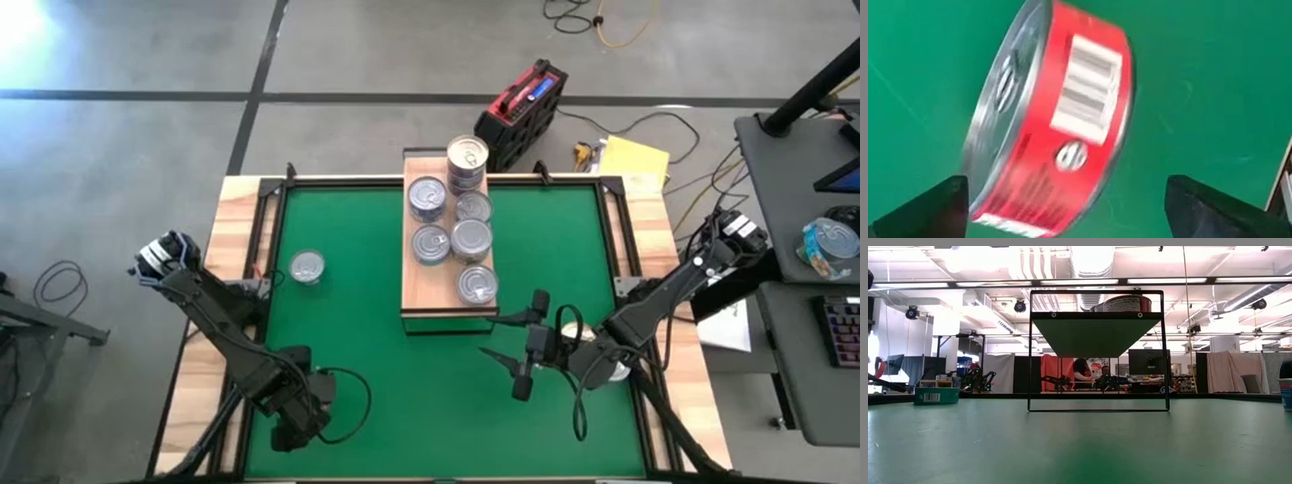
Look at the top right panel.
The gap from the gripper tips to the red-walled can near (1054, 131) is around 0.7 in.
